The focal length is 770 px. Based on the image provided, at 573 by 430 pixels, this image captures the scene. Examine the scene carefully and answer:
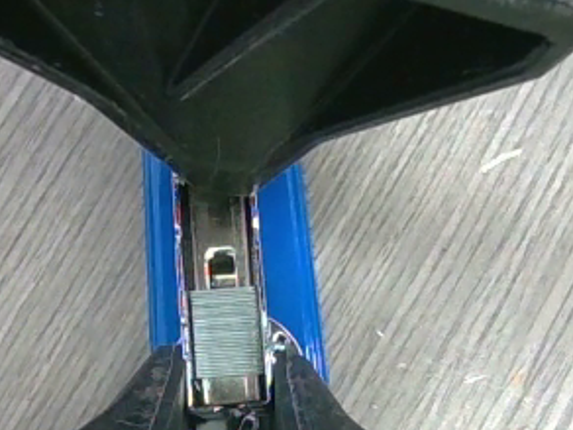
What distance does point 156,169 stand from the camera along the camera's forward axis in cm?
17.0

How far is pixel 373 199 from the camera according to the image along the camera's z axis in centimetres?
17.3

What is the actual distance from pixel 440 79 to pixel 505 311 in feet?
0.30

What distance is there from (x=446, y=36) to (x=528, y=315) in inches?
3.77

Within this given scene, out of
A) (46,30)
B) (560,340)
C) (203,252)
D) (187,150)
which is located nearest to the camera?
(46,30)

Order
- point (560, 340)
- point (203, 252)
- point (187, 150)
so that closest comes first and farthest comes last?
point (187, 150), point (203, 252), point (560, 340)

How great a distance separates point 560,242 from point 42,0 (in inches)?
4.88

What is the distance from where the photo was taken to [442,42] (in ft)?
0.28

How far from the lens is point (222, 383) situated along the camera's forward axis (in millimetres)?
133

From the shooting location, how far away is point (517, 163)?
0.574ft

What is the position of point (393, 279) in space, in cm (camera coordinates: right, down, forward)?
(2.3, 1.4, 16.8)

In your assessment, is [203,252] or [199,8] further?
[203,252]

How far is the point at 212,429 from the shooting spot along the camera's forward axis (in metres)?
0.14

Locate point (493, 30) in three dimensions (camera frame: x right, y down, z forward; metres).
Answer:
(0.020, -0.018, 0.078)

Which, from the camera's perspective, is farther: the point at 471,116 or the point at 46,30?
the point at 471,116

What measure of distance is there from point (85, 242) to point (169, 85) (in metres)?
0.08

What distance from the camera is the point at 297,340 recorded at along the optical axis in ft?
0.51

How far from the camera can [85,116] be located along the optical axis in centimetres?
18.1

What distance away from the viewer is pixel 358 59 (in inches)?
3.93

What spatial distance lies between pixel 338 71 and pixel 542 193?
0.286 ft

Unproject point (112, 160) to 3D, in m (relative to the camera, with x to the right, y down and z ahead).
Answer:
(-0.040, -0.013, 0.178)

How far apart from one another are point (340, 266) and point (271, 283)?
0.02 metres

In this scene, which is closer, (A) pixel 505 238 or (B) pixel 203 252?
(B) pixel 203 252
